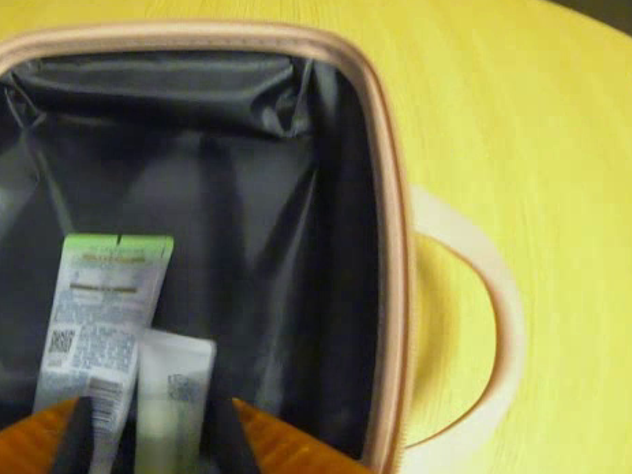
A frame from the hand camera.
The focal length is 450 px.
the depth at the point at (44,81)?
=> 20.8 centimeters
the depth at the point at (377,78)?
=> 20.4 centimeters
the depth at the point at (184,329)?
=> 19.6 centimeters
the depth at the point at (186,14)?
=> 31.7 centimeters
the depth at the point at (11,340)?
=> 17.4 centimeters
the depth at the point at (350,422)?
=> 15.4 centimeters
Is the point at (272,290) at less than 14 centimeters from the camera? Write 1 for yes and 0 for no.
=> 0
